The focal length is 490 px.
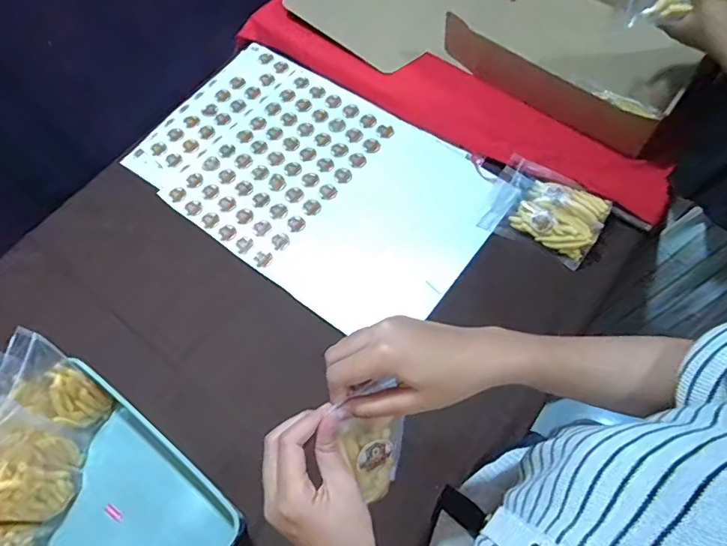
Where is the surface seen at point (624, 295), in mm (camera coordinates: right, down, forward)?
(460, 39, 868)

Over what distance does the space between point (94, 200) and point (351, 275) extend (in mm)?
450

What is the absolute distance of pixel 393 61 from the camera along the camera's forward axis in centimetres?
108.8

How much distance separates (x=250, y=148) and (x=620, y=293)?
2.274 feet

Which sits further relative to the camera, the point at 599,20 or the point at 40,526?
the point at 599,20

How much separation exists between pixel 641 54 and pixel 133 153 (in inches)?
35.83

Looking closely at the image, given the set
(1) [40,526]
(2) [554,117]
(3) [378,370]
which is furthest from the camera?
(2) [554,117]

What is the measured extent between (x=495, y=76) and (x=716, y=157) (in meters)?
0.351

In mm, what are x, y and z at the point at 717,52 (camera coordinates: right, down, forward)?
(459, -286, 639)

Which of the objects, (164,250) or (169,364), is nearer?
(169,364)

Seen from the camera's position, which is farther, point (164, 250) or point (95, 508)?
point (164, 250)

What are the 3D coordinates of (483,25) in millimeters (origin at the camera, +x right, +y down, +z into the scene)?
(254, -523, 1040)

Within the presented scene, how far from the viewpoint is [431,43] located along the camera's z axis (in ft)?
3.555

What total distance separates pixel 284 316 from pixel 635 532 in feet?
1.719

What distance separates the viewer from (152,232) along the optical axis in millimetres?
781

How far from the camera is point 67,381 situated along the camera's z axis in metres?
0.598

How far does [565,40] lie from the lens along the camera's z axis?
95.2 cm

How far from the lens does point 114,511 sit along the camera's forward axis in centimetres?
60.9

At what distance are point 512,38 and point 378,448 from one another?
3.059 feet

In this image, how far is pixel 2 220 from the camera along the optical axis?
2.564 ft

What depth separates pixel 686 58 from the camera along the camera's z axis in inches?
32.39

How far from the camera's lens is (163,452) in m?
0.634

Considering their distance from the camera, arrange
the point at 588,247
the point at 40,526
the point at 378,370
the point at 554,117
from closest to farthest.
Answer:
the point at 378,370 < the point at 40,526 < the point at 588,247 < the point at 554,117
